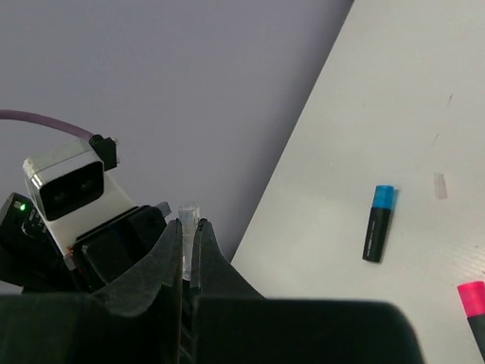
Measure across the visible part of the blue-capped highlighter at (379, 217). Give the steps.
Physical span ~ 10.5 cm
Edges: (370, 261), (387, 185)
Span in pixels = sqrt((387 - 370)**2 + (261 - 185)**2) = 78 px
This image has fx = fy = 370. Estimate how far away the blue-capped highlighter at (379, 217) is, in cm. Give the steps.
Distance = focal length * physical span / span in pixels = 370 * 10.5 / 78 = 49.8 cm
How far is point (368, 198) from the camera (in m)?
0.54
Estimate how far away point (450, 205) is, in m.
0.44
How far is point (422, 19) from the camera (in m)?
0.57
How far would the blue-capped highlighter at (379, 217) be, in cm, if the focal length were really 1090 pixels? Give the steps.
Distance = focal length * physical span / span in pixels = 1090 * 10.5 / 78 = 146.7 cm
